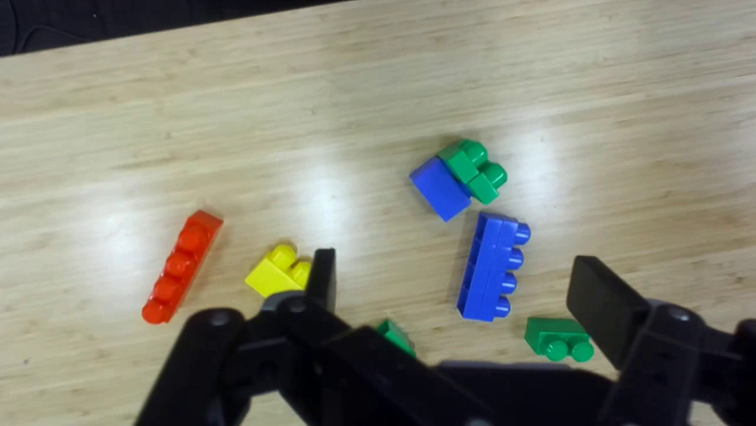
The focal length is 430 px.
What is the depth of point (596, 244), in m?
0.55
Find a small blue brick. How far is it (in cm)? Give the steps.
Position in the image: (434, 181)
Edges: (423, 164), (459, 212)
Size in pixels = sqrt((459 - 423)^2 + (212 - 164)^2) = 60 px
Real size ≈ 6.8 cm
Depth = focal length * real size / size in pixels = 430 * 6.8 / 60 = 48.7 cm
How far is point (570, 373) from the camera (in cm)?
9.5
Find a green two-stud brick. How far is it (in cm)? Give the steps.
Position in the image: (476, 172)
Edges: (460, 181), (487, 157)
Size in pixels = sqrt((487 - 460)^2 + (181 - 157)^2) = 36 px
Real size ≈ 3.8 cm
Depth = focal length * real size / size in pixels = 430 * 3.8 / 36 = 45.4 cm
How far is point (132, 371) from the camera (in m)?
0.55
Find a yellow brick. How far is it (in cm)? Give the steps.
Position in the image: (279, 276)
Edges: (263, 296), (295, 259)
Size in pixels = sqrt((295 - 263)^2 + (296 - 259)^2) = 49 px
Real size ≈ 5.6 cm
Depth = focal length * real size / size in pixels = 430 * 5.6 / 49 = 49.1 cm
